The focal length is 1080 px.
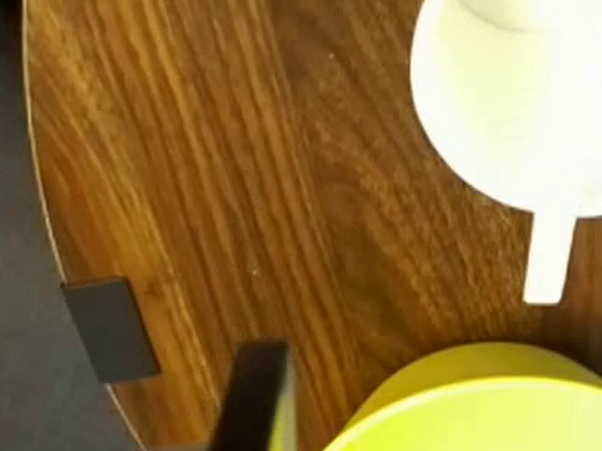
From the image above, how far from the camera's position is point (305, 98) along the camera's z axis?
1.309 feet

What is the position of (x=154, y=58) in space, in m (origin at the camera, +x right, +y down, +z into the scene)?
(-0.052, -0.059, 0.394)

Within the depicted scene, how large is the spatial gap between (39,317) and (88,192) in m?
0.855

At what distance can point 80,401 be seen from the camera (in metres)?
1.298

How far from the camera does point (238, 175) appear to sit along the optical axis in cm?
41.7

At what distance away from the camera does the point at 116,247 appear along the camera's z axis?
43.6 centimetres

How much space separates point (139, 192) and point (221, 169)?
3.4cm

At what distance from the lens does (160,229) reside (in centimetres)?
43.1

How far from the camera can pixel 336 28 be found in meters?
0.385

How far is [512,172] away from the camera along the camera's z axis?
278 mm

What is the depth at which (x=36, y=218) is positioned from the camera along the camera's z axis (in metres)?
1.187

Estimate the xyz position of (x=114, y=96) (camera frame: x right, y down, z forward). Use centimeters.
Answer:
(-6.7, -4.7, 40.3)

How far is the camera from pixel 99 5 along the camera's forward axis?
386mm

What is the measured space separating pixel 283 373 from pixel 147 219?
11.41 inches

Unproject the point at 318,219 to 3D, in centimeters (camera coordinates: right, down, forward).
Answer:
(0.7, -0.2, 42.4)

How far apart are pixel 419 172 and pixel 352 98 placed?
39 millimetres

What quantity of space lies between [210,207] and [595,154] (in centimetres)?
18.7
